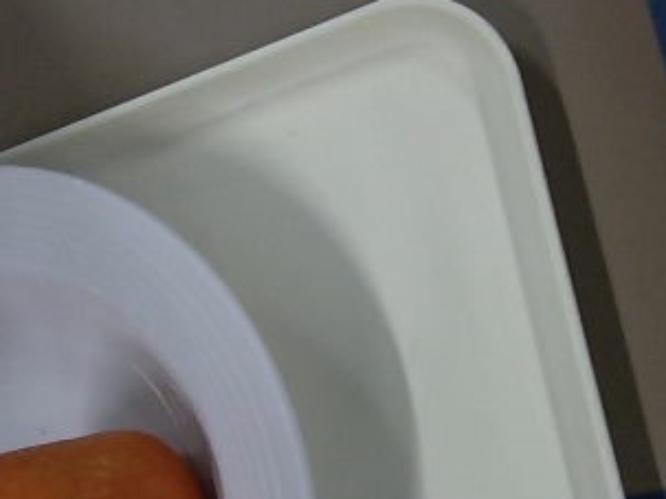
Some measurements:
Could you estimate how far the surface at x=231, y=308 is from the camera (inches)?
Answer: 10.5 in.
Could you estimate how far the surface at x=304, y=69 is from the camera (inches)?
Answer: 11.7 in.
Could you estimate how far the surface at x=486, y=82 is from the camera (inches)?
Answer: 10.8 in.
Could you estimate how far the surface at x=376, y=172 is from the camera (inches)?
Answer: 11.4 in.
Could you estimate how far the surface at x=18, y=315 is from the camera (inches)?
Answer: 12.6 in.
Could you estimate how far the surface at x=218, y=291 is from the camera (inches)?
Answer: 10.6 in.
